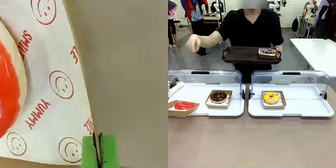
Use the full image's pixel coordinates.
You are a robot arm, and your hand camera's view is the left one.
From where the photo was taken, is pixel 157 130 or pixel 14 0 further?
pixel 157 130

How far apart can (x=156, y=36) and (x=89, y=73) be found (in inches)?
2.78

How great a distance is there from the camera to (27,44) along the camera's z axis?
15.2 centimetres

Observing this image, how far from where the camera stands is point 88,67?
25.9 cm

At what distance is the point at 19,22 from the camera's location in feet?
0.49

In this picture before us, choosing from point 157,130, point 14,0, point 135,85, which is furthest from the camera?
point 157,130

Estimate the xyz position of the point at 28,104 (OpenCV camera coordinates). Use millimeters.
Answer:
(-33, 13, 170)

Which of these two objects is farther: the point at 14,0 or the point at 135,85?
the point at 135,85

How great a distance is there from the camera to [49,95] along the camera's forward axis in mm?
161

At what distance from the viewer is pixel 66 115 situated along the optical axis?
163 mm

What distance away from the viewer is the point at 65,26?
5.60 inches

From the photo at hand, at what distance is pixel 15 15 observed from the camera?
0.15 meters

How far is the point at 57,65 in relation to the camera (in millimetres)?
151

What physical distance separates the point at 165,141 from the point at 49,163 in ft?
0.52

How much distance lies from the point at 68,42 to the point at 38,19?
2.0 centimetres

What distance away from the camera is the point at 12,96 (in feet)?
0.47

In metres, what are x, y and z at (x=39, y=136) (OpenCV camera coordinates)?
(-0.028, 0.033, 0.178)

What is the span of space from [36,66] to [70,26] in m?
0.03

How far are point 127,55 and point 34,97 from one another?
0.12m

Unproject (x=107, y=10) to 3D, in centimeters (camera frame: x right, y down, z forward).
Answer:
(2.1, -6.3, 23.9)

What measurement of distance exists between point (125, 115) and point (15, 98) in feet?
0.52

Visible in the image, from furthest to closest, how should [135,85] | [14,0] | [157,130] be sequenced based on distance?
[157,130], [135,85], [14,0]

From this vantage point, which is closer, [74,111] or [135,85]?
[74,111]
